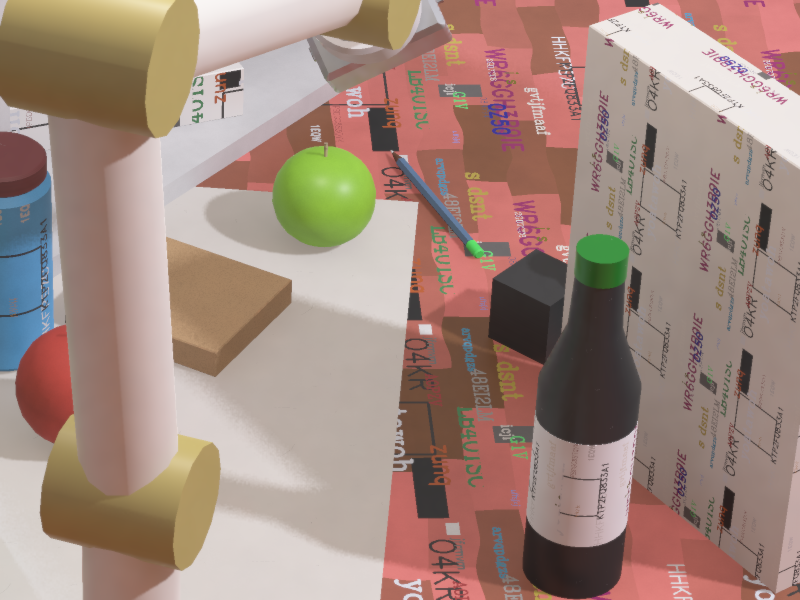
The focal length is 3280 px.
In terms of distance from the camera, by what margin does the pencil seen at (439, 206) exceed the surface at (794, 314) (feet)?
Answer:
My estimate is 1.4 feet.
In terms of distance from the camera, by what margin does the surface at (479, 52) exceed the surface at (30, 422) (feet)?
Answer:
My estimate is 1.5 feet.
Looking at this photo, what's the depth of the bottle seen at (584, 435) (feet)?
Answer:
Close to 6.2 feet.
